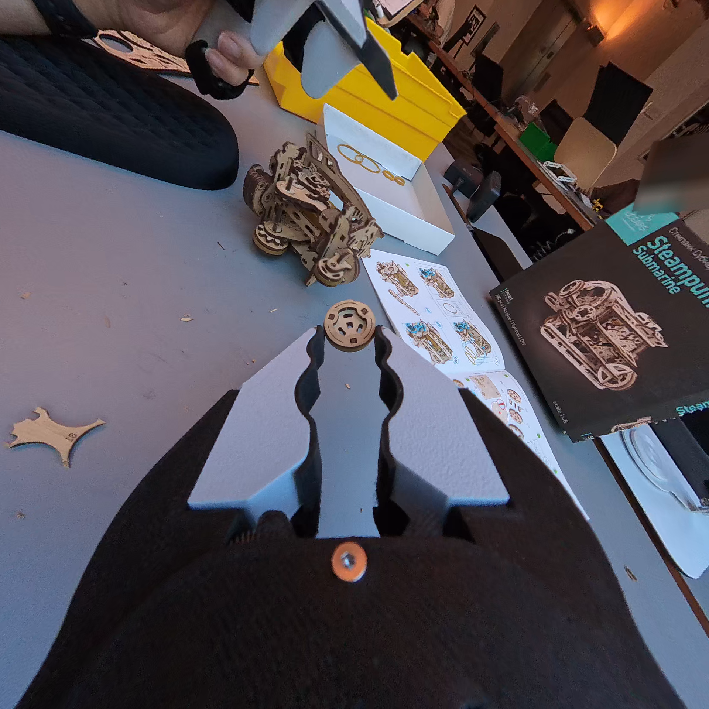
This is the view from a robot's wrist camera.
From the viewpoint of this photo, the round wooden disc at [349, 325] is 6.2 in away.
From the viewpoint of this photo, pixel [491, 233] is 22.2 in away.
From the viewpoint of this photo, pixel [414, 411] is 3.4 in away.
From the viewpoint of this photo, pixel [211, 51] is 8.6 in away.
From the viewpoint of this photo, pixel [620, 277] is 11.6 in away.
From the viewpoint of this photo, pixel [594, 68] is 184.8 in away.
